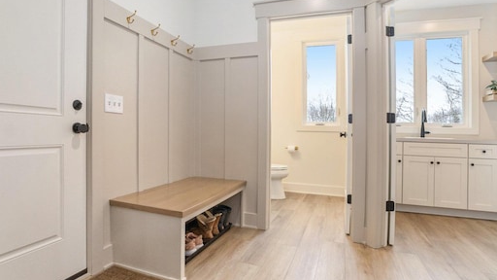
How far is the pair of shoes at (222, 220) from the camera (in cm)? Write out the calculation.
Edges: (221, 204), (221, 232)
Actual size ≈ 27.5 cm
Size in the image = 232 - 204 = 28 px
Focal length ≈ 260 px
Depth = focal length × actual size / size in the image = 260 × 27.5 / 28 = 255.4 cm
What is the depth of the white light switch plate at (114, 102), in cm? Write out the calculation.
Edges: (113, 94), (113, 113)
Actual size ≈ 13.4 cm
Size in the image = 113 - 94 = 19 px
Depth = focal length × actual size / size in the image = 260 × 13.4 / 19 = 183.4 cm
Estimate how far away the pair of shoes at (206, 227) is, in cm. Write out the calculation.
Edges: (207, 211), (207, 239)
Actual size ≈ 23.6 cm
Size in the image = 239 - 211 = 28 px
Depth = focal length × actual size / size in the image = 260 × 23.6 / 28 = 219.1 cm
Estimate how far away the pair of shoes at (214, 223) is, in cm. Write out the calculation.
Edges: (208, 210), (215, 235)
Actual size ≈ 23.0 cm
Size in the image = √((215 - 208)² + (235 - 210)²) = 26 px
Depth = focal length × actual size / size in the image = 260 × 23.0 / 26 = 230.0 cm
